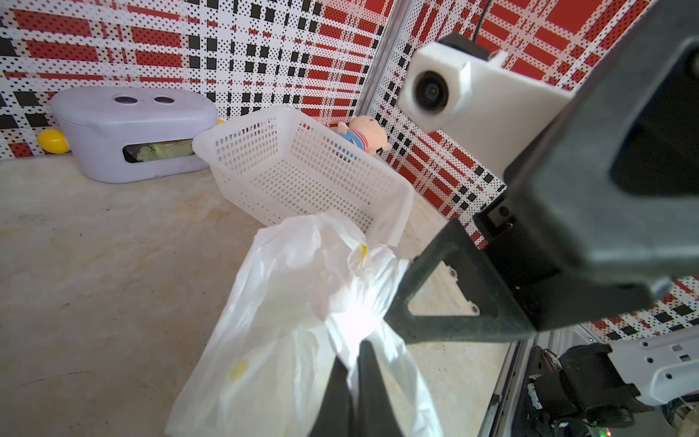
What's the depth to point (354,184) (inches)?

approximately 23 in

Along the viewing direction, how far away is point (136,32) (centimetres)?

approximately 39 cm

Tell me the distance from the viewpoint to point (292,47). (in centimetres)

approximately 58 cm

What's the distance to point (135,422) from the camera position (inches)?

approximately 10 in

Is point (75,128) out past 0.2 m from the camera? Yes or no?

yes

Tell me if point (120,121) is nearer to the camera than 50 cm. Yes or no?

yes

